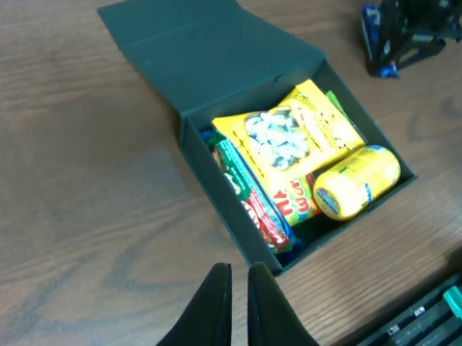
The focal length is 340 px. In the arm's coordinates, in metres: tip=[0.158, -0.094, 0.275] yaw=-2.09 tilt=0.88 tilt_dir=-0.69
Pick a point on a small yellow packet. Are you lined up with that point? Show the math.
Small yellow packet: at (293, 138)
Going straight down, the gripper lands at: (180, 297)
Error right in the picture: about 0.116 m
Error up in the picture: about 0.176 m
Picture right, in the arm's axes = (cos(yaw), sin(yaw)) = (cos(-2.09), sin(-2.09)) = (-0.496, -0.868)
Picture up, in the arm's axes = (-sin(yaw), cos(yaw)) = (0.868, -0.496)
Move = error right * picture right + error up * picture up = 0.116 * (-0.496, -0.868) + 0.176 * (0.868, -0.496) = (0.095, -0.188) m
Goal = tip + move = (0.158, -0.094) + (0.095, -0.188) = (0.253, -0.282) m
Distance to move = sqrt(0.095^2 + (-0.188)^2) = 0.211 m
Lined up (within 0.02 m)? 0.211 >= 0.02, so no
